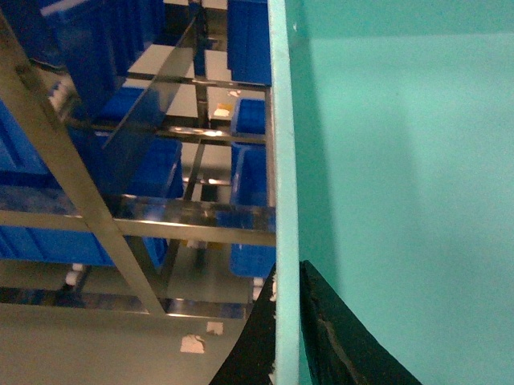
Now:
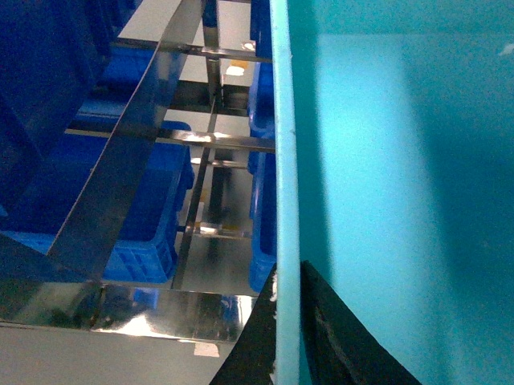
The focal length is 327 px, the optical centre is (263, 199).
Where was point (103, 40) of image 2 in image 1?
[121, 65]
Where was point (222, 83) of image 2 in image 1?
[210, 118]
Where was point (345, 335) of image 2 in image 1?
on the gripper
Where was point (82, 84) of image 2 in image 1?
[105, 92]
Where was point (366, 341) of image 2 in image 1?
on the gripper
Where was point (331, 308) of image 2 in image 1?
on the gripper
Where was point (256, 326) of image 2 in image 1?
on the gripper
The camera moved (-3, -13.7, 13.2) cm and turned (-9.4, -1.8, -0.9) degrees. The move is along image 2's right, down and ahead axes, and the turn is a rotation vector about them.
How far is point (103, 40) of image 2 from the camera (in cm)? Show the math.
Same point in image 1: (121, 65)
Lens distortion: small
Without the rotation = (121, 65) rotated by (9.4, 1.8, 0.9) degrees = (124, -3)
Shift in y = -3 - 40 = -43 px
Pixels from centre = -3 - 199 = -202 px
Depth = (focal length * move down - pixels from centre * move ahead) / shift = (327 * (-13.7) - (-202) * 13.2) / (-43) = (-4479.9 - (-2666.4)) / (-43) = -1813.5 / (-43) = 42.2 cm
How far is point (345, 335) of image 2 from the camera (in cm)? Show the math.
Same point in image 1: it moves with the camera, so can't triangulate
Estimated depth: about 7.0 cm
